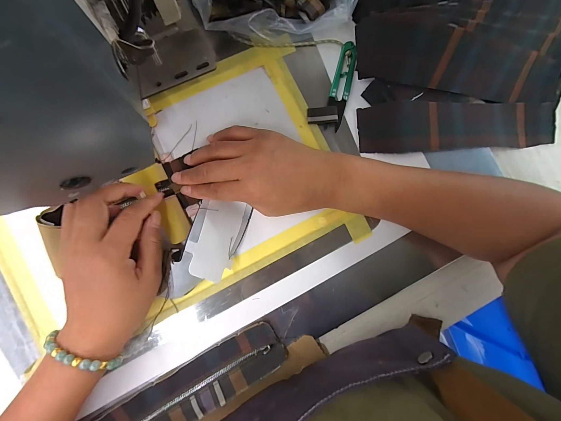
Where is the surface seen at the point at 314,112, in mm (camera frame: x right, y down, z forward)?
(40, -114, 289)

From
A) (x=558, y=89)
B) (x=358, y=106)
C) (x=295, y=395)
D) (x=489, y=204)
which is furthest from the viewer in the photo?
(x=558, y=89)

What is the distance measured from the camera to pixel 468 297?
0.999 ft

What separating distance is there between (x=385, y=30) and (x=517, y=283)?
0.909ft

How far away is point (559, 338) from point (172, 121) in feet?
1.274

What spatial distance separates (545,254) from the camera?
0.212 m

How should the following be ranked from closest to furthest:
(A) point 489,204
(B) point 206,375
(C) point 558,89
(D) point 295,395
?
(D) point 295,395
(A) point 489,204
(B) point 206,375
(C) point 558,89

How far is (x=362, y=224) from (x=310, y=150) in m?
0.107

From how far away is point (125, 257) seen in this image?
20.7cm

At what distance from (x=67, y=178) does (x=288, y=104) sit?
0.749ft

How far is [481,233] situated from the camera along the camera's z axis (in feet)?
0.777

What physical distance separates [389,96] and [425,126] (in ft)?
0.190

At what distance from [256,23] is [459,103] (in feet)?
0.843

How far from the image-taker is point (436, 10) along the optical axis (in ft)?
0.820

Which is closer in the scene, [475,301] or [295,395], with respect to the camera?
[295,395]

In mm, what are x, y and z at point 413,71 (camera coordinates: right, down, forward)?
(147, -153, 274)

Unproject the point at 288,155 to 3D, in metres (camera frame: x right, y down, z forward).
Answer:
(0.007, -0.051, 0.234)

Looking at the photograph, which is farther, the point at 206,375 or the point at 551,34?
the point at 551,34

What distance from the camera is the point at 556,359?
178 mm

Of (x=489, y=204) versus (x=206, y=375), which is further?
(x=206, y=375)

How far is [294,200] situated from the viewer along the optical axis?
0.784 feet

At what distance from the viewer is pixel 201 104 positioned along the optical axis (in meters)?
0.281

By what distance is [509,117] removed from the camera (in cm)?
32.3
